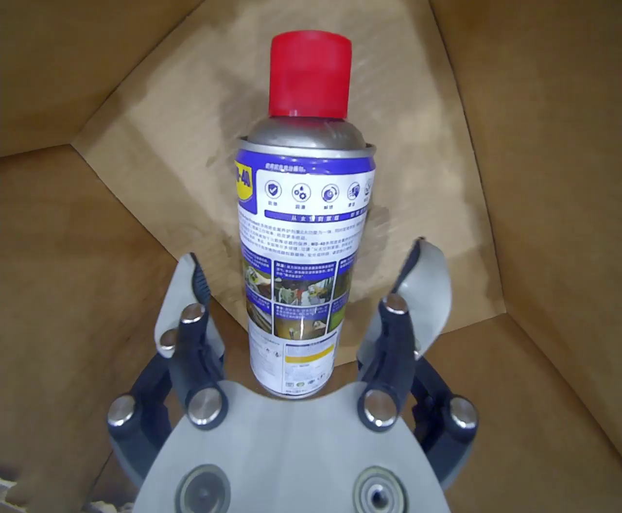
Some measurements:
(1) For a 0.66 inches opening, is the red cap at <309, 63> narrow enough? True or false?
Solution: false
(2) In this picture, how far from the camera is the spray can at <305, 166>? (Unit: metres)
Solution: 0.070 metres
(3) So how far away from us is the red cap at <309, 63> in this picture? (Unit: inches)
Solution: 3.0 inches
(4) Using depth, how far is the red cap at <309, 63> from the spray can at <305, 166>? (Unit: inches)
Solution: 1.5 inches
